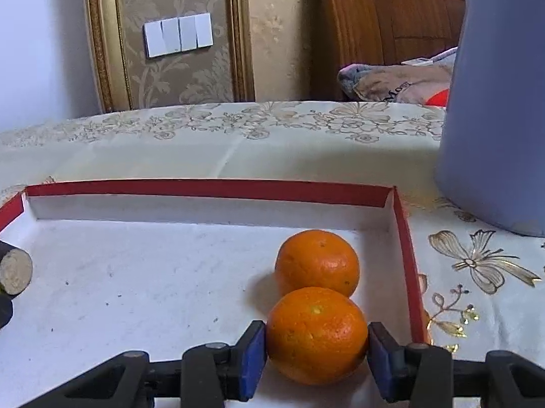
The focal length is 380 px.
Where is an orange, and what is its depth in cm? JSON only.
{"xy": [317, 333], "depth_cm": 12.5}
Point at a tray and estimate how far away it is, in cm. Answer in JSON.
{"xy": [160, 267], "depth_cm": 22.8}
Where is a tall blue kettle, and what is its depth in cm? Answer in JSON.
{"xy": [529, 133], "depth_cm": 22.6}
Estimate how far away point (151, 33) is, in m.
0.745
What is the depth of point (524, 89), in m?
0.216
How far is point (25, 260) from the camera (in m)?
0.210
